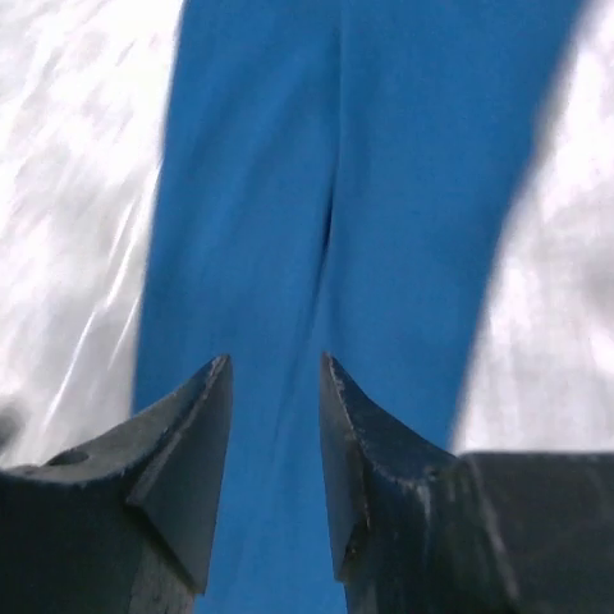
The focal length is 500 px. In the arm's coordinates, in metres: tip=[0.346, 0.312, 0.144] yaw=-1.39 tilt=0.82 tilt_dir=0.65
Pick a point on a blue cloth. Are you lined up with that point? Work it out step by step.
Blue cloth: at (348, 140)
Where the gripper would land if lowered vertically: (388, 304)
Gap right in the picture ≈ -0.021 m
Gap up in the picture ≈ 0.081 m
Picture right, in the arm's axes = (cos(yaw), sin(yaw)) = (cos(-1.39), sin(-1.39)) = (0.180, -0.984)
Picture up, in the arm's axes = (-sin(yaw), cos(yaw)) = (0.984, 0.180)
Move = gap right · picture right + gap up · picture up = -0.021 · (0.180, -0.984) + 0.081 · (0.984, 0.180) = (0.076, 0.035) m
Goal = tip + move = (0.346, 0.312) + (0.076, 0.035) = (0.422, 0.347) m
Length of the move = √(0.076² + 0.035²) = 0.084 m
Lined up (within 0.02 m)? 0.084 ≥ 0.02, so no
